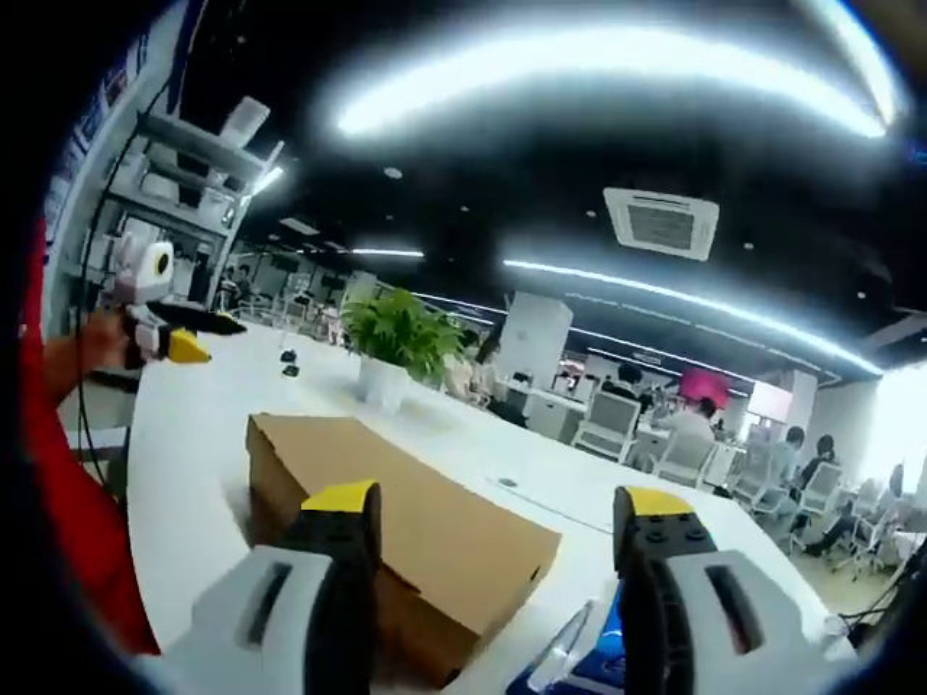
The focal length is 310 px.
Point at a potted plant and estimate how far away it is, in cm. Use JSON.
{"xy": [403, 340], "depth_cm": 78.5}
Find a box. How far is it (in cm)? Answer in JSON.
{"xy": [465, 561], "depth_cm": 17.0}
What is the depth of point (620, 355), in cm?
481.6
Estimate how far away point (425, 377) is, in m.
0.83
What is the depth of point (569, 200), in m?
2.52
